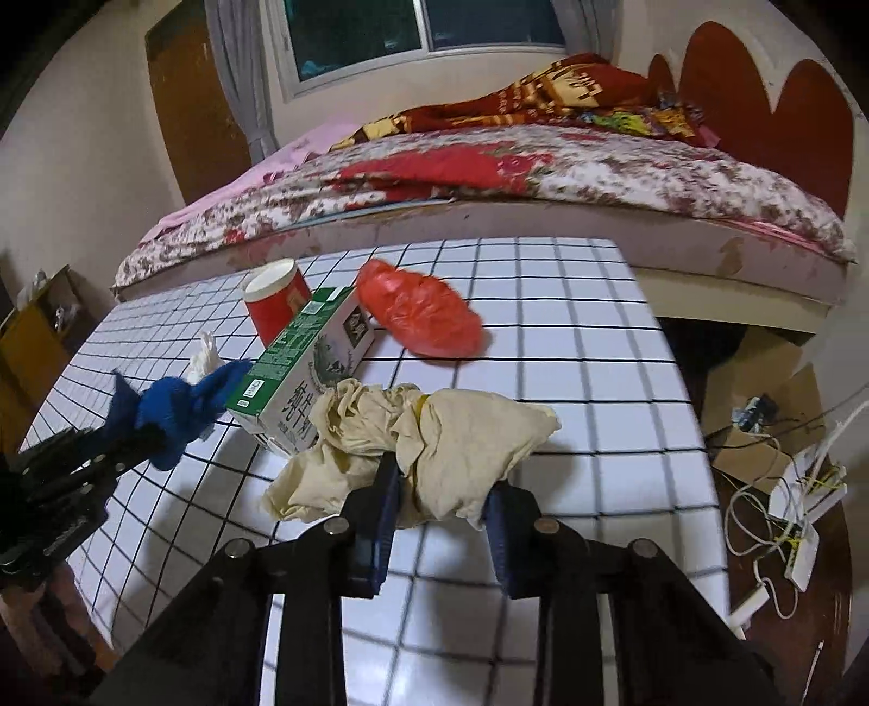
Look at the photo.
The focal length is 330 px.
Compared with 3 centimeters, is the red plastic bag located at (417, 307) narrower? True or false? false
Camera directions only: what left/right, up/down and forward/back move takes the cardboard box located at (327, 339) to the red plastic bag located at (417, 307)? [cm] Roughly is fine. 6 centimeters right / 2 centimeters up / 0 centimeters back
The yellow cloth located at (454, 442) is staying where it is; to get the red plastic bag located at (417, 307) there, must it go farther from the camera or closer to it? closer
Against the yellow cloth located at (454, 442), is the red plastic bag located at (417, 307) down or up in the picture? up
